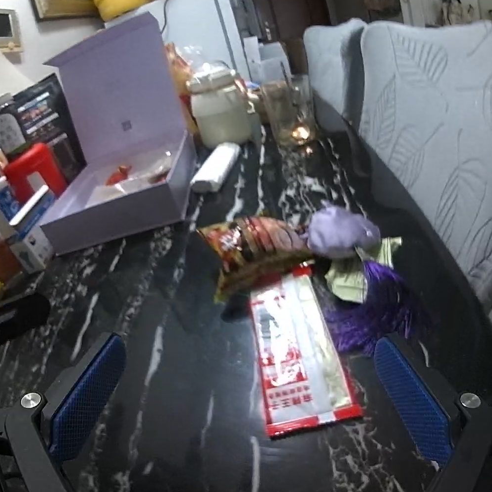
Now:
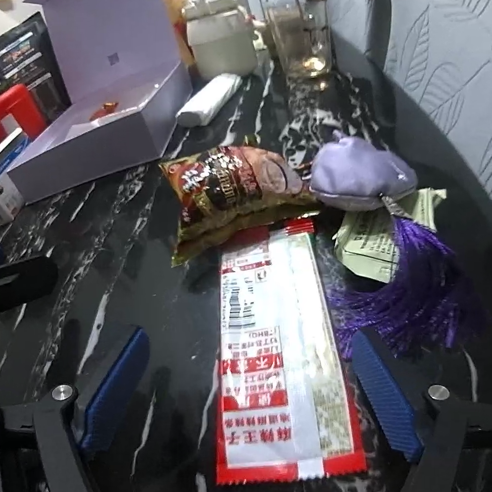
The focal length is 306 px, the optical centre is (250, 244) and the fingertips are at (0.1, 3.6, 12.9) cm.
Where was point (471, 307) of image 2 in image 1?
[419, 313]
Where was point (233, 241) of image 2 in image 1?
[257, 283]
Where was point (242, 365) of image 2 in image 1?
[275, 360]
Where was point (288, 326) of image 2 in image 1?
[301, 334]
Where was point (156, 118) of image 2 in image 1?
[177, 187]
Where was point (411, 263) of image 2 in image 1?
[375, 289]
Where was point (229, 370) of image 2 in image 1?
[266, 364]
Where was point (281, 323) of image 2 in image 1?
[296, 332]
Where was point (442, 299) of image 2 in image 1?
[399, 309]
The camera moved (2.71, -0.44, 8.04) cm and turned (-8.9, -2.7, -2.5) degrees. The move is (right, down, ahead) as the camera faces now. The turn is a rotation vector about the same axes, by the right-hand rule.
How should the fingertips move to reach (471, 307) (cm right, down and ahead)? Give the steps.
Match in image 1: (419, 313)
Lens distortion: too large to triangulate
Depth by eye ≈ 12.0 cm
Right of the camera ≈ 10.9 cm
Down from the camera ≈ 3.1 cm
From the fingertips = (right, down, depth) - fingertips = (10.9, 3.1, 12.0) - (0.1, 3.6, 12.9) = (10.8, -0.5, -0.9) cm
Between the fingers? no
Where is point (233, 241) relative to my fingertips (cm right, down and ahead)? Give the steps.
Match in image 1: (257, 283)
Lens distortion: small
With the camera's turn undone = (257, 283) rotated by (8.9, 2.7, 2.5) degrees = (271, 236)
Parallax in x = 271 - 233 = 38 px
Pixels from centre = 271 - 250 = 21 px
Depth = (focal length * move right - pixels from centre * move ahead) / parallax = (306 * 2.71 - 21 * 8.04) / 38 = (829.26 - 168.84) / 38 = 660.42 / 38 = 17.4 cm
Right of the camera = (x - centre x) * depth / focal length = (233 - 250) * 17.4 / 306 = -1.0 cm
Down from the camera = (y - centre y) * depth / focal length = (241 - 244) * 17.4 / 306 = -0.2 cm
From the fingertips = (right, down, depth) - fingertips = (-1.0, -0.2, 17.4) - (0.1, 3.6, 12.9) = (-1.1, -3.8, 4.5) cm
Between the fingers? no
